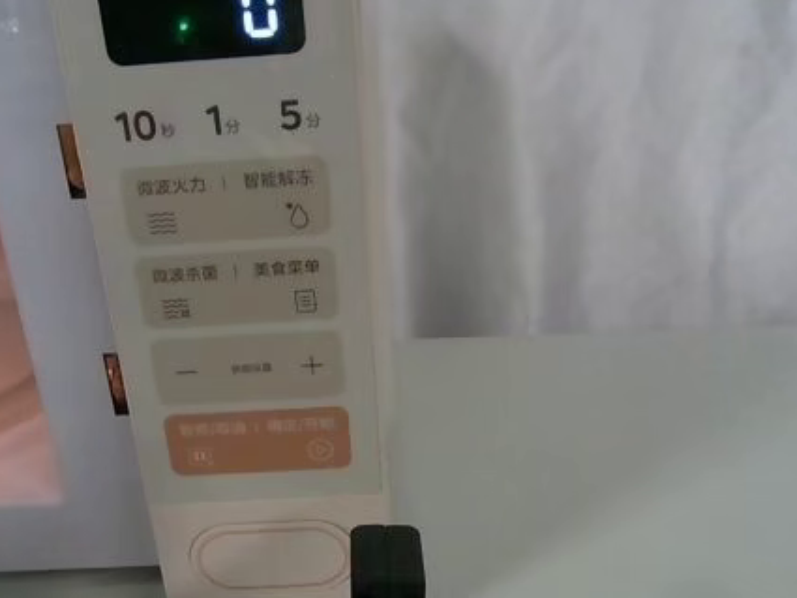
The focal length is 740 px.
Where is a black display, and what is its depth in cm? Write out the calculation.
Pixel: (201, 14)
Endpoints: (100, 19), (302, 2)
Size in pixels = sqrt((302 - 100)**2 + (19 - 2)**2) = 203 px
Real size ~ 5.3 cm
Depth = focal length * real size / size in pixels = 740 * 5.3 / 203 = 19.3 cm
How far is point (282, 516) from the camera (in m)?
0.247
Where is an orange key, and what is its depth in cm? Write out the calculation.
Pixel: (257, 443)
Endpoints: (168, 446), (350, 436)
Size in pixels = sqrt((350 - 168)**2 + (446 - 436)**2) = 182 px
Real size ~ 5.8 cm
Depth = focal length * real size / size in pixels = 740 * 5.8 / 182 = 23.6 cm
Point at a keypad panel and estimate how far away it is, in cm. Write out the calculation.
Pixel: (227, 250)
Endpoints: (92, 218), (374, 195)
Size in pixels = sqrt((374 - 92)**2 + (218 - 195)**2) = 283 px
Real size ~ 8.0 cm
Depth = focal length * real size / size in pixels = 740 * 8.0 / 283 = 20.9 cm
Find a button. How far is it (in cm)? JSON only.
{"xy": [269, 555], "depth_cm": 25.3}
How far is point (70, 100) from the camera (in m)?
0.198
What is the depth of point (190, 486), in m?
0.243
